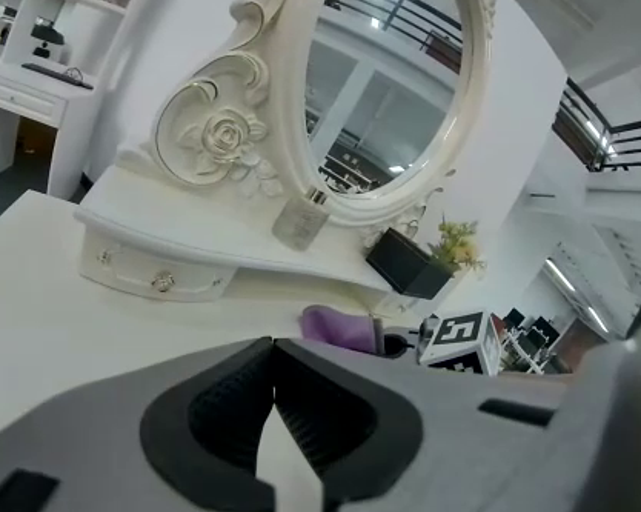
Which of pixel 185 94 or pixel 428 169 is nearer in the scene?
pixel 185 94

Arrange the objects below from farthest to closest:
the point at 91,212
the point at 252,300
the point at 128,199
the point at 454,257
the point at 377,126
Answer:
the point at 377,126 → the point at 454,257 → the point at 252,300 → the point at 128,199 → the point at 91,212

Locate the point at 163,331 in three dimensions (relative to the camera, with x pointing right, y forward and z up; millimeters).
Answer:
(-157, 202, -84)

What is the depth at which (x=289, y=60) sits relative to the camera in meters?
0.231

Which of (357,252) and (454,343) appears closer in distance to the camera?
(454,343)

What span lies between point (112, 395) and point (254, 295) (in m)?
0.307

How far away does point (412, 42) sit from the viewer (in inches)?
91.69

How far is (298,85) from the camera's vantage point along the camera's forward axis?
0.841ft

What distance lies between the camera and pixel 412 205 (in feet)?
1.847

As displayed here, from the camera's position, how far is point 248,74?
22.3 centimetres

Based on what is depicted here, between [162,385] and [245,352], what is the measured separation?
36 millimetres

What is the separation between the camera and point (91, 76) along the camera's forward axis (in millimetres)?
784

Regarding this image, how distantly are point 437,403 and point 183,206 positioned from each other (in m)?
0.307

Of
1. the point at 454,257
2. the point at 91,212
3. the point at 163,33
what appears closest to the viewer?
the point at 91,212

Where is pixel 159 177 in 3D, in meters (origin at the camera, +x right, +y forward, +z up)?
(-0.203, 0.237, 0.098)

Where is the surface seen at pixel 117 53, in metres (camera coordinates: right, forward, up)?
(-1.144, 0.713, 1.199)

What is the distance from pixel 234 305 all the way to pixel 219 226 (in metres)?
0.113

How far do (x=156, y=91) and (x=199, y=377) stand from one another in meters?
1.591

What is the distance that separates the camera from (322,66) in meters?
2.429

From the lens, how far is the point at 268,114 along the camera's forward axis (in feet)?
0.890

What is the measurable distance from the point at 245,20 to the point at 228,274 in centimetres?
31.9

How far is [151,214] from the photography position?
0.648 ft

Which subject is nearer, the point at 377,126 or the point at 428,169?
the point at 428,169
